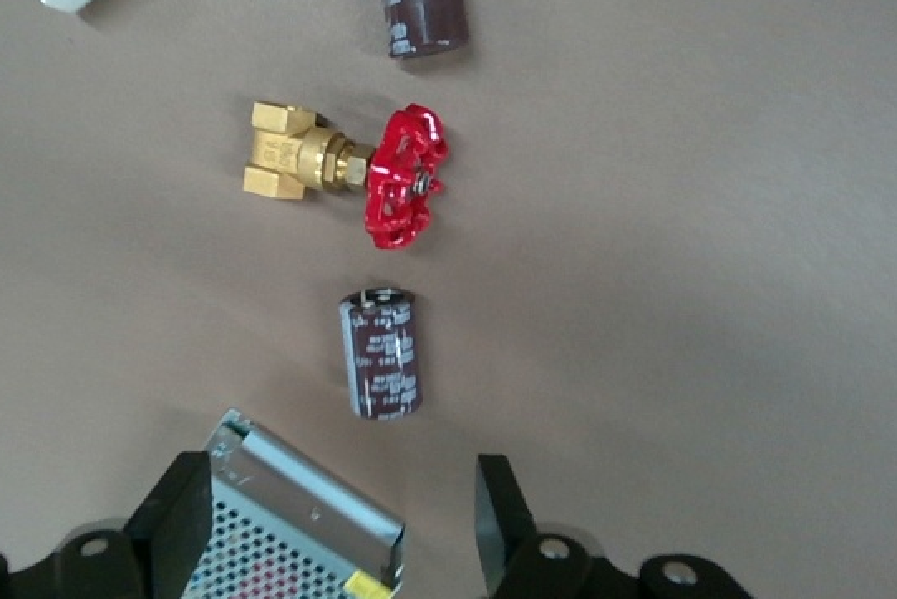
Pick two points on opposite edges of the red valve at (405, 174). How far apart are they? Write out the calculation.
Actual span ≈ 5.1 cm
Endpoints: (392, 248), (418, 104)
Apparent span = √((418 − 392)² + (248 − 104)²) = 146 px
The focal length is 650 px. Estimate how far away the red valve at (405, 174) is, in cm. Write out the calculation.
Distance from the camera = focal length × actual span ÷ apparent span = 650 × 5.1 ÷ 146 = 22.7 cm
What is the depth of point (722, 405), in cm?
26.8
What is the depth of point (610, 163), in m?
0.249
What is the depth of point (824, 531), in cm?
27.8
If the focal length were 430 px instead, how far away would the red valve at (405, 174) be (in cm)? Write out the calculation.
Distance from the camera = focal length × actual span ÷ apparent span = 430 × 5.1 ÷ 146 = 15.0 cm
